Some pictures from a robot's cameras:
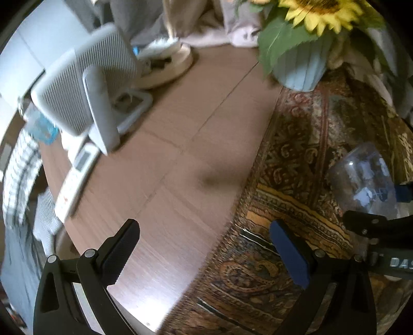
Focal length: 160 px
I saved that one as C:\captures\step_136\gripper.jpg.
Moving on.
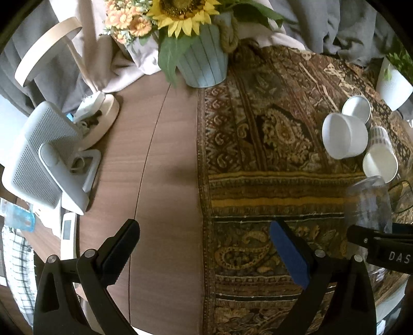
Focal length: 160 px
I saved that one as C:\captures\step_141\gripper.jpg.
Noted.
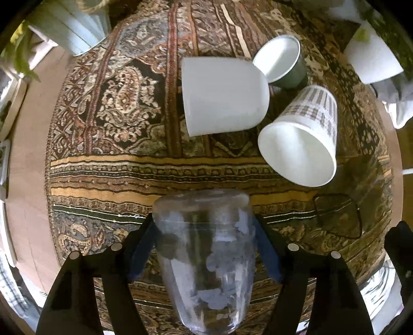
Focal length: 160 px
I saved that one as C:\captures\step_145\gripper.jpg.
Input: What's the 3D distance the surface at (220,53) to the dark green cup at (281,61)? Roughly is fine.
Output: 0.08 m
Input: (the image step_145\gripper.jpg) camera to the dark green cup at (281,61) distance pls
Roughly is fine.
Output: 0.13 m
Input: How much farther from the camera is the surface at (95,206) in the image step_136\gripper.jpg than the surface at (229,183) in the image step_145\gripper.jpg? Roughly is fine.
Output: 0.07 m
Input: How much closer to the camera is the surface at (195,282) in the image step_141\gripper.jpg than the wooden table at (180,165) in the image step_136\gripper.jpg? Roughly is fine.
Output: 0.05 m
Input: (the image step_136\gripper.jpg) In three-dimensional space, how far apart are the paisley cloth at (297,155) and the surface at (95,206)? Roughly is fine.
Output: 0.33 m
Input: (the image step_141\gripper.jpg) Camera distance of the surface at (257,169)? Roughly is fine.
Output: 0.22 m
